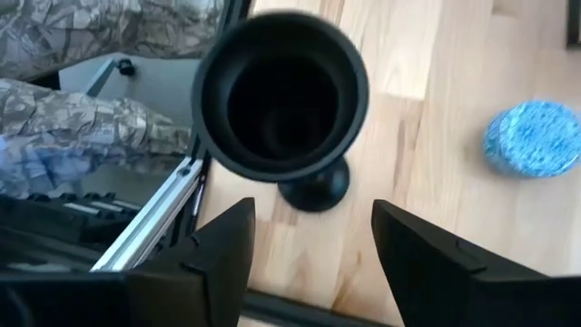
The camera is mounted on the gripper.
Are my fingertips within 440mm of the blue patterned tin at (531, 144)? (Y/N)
Y
